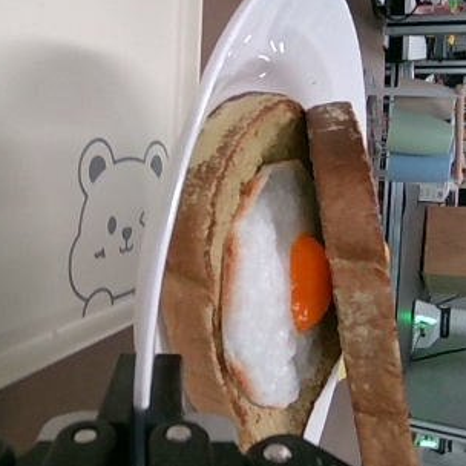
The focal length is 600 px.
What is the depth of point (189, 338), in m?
0.176
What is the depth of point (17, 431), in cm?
28.9
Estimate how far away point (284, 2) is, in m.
0.214
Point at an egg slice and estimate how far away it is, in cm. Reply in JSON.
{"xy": [276, 295], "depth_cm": 19.8}
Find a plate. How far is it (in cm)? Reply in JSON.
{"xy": [290, 43], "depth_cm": 23.0}
